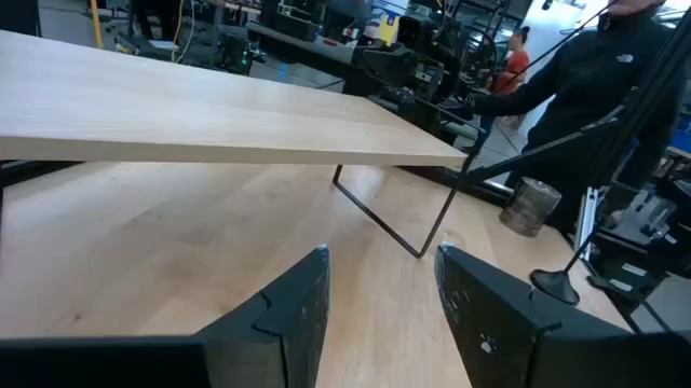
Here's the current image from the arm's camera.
**Question:** Please estimate how far the spot at pixel (170, 275) lies from the table seen at (238, 113).
**Answer:** 15.1 centimeters

**Question:** From the camera's point of view, how much farther is the spot at pixel (273, 111) than the spot at pixel (465, 345)?
**Answer:** 22.2 centimeters

**Question:** distance from camera to the spot at pixel (170, 275)?
**Answer:** 29.9 centimeters

**Question:** what's the real distance the spot at pixel (25, 176) to the spot at pixel (134, 165)
**Answer:** 10.2 centimeters

**Question:** is the table seen at (238, 113) closer than 20 centimeters to the camera
**Answer:** no

**Question:** What distance is the spot at pixel (25, 176) from the camera at?
**Answer:** 34.7 centimeters

**Question:** distance from camera to the spot at pixel (227, 294)?
**Answer:** 30.0 centimeters

